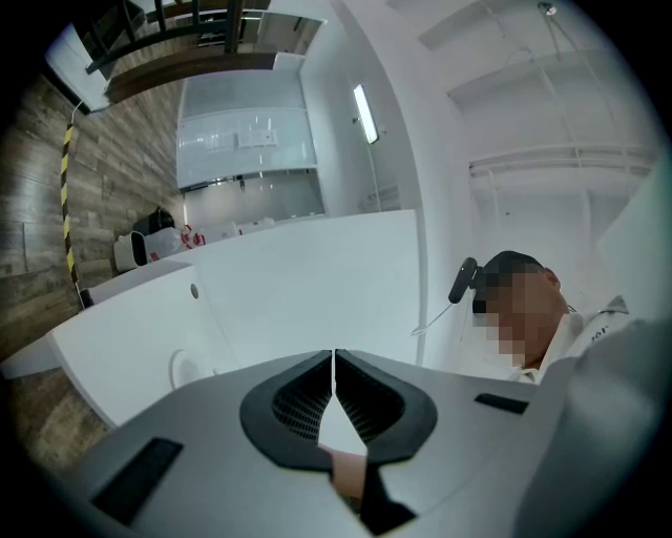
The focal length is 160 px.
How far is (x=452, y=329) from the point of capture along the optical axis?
5.611ft

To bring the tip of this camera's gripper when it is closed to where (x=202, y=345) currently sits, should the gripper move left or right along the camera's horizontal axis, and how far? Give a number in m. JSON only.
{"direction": "left", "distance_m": 0.484}

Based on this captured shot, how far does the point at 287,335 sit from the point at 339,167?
10.754 feet

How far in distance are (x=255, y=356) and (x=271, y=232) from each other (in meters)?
0.656

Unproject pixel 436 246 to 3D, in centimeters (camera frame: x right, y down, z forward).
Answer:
(88.2, -20.2, 126.2)

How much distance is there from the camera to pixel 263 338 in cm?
74.6

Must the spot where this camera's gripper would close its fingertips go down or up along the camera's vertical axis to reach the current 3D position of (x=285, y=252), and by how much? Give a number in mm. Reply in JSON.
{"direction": "up", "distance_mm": 134}

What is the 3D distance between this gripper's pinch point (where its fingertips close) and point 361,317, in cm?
97.7

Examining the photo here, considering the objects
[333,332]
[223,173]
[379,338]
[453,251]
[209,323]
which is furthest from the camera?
[223,173]

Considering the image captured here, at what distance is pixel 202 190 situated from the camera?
2.128 meters

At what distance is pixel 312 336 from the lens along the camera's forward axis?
0.879 m

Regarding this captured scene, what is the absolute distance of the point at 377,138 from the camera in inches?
84.28

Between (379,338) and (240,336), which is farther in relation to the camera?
(379,338)

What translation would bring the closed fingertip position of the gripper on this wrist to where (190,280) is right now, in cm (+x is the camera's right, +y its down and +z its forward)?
(-58.7, -1.0, 38.8)

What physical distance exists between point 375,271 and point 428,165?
1.069m

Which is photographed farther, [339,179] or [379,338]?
[339,179]

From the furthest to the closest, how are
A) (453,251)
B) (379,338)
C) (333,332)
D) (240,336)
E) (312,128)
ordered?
(312,128) > (453,251) > (379,338) > (333,332) > (240,336)

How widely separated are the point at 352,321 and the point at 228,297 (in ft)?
2.388

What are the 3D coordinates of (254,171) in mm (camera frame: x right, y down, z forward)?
(-1424, -1696, 2323)

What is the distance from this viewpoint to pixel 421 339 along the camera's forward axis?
1427 mm

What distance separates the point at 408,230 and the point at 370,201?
207.9 centimetres

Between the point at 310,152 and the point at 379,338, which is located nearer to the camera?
the point at 379,338

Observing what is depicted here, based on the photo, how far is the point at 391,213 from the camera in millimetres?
1046

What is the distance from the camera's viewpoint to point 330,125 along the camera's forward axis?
270.4 cm

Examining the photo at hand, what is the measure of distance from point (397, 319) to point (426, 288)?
1.277 feet

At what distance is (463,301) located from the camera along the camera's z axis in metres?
1.758

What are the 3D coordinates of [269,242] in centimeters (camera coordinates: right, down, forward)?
(-31.8, -12.8, 71.1)
